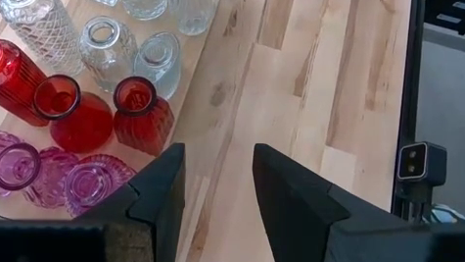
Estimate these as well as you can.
Pulling a blind down over this picture from the top, which disappears first: the red vase seen at (78, 113) or the smaller pink vase seen at (102, 173)? -> the red vase
Trimming the picture strip by strip from its bottom, does the smaller pink vase seen at (102, 173) survive longer than the red vase seen at (78, 113)? -> no
A puck slides from the red vase seen at (78, 113) horizontally toward the right border of the image. Will it go over the image's central vertical line? -> yes
